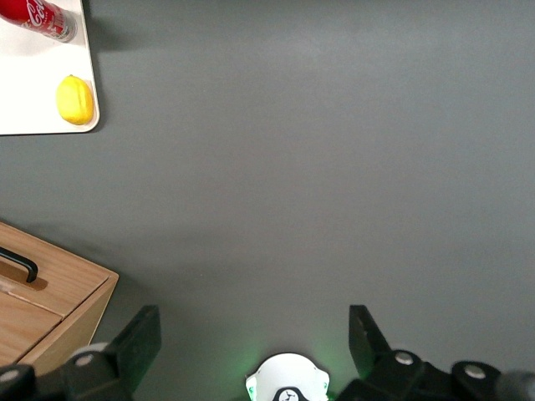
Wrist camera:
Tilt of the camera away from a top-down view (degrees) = 15
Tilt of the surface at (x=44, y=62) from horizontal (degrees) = 1
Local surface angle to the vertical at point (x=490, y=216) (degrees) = 90
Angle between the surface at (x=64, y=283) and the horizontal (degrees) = 88
